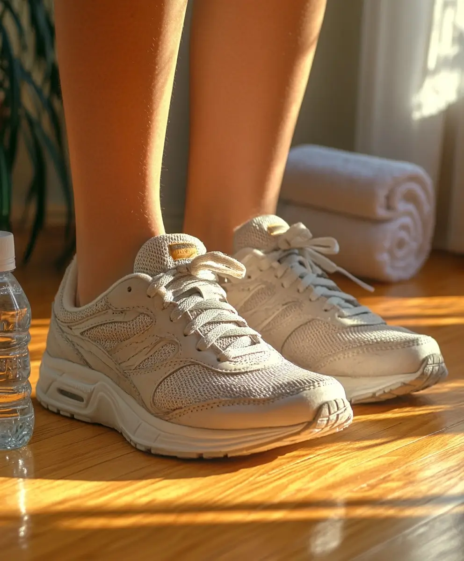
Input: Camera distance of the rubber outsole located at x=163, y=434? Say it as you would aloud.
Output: eighty-four centimetres
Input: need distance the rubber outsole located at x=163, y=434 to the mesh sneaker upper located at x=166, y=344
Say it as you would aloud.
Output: six centimetres
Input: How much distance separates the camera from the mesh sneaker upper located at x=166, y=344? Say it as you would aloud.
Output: eighty-five centimetres
